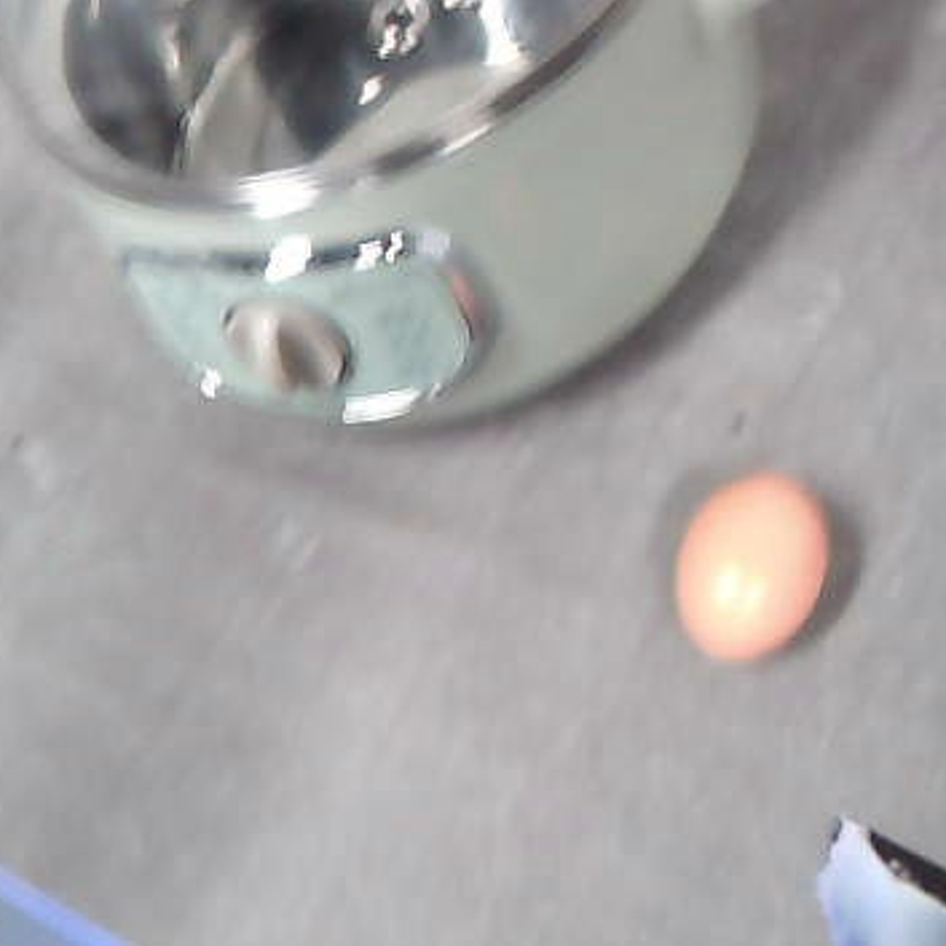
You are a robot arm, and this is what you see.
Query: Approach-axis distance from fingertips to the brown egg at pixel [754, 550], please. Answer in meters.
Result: 0.229 meters
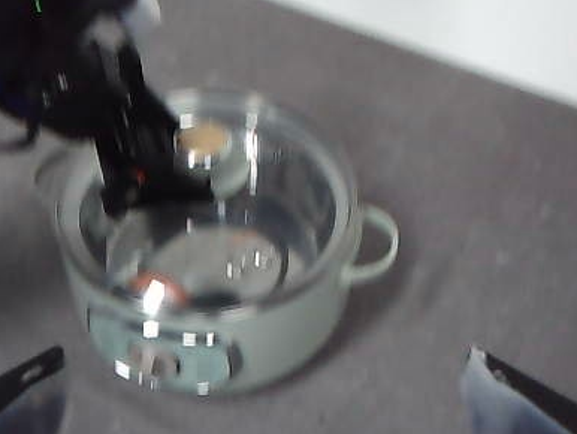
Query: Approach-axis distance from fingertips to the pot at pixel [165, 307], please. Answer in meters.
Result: 0.300 meters
